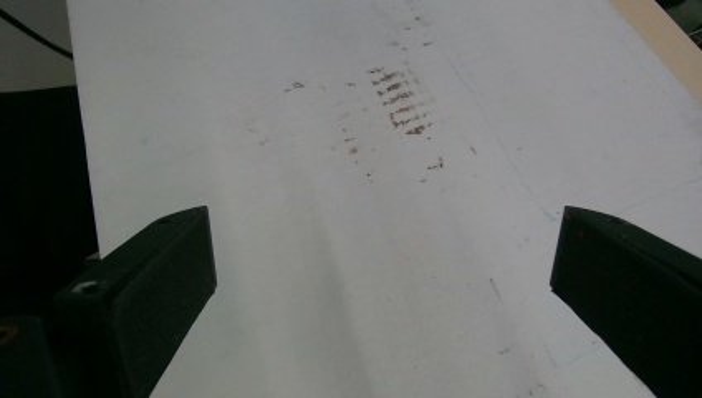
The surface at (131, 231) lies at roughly 23.9 cm from the camera.
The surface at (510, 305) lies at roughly 24.0 cm from the camera.
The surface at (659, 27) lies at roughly 36.0 cm from the camera.
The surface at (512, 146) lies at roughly 29.0 cm from the camera.
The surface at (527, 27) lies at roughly 34.4 cm from the camera.
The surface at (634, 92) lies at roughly 32.4 cm from the camera.
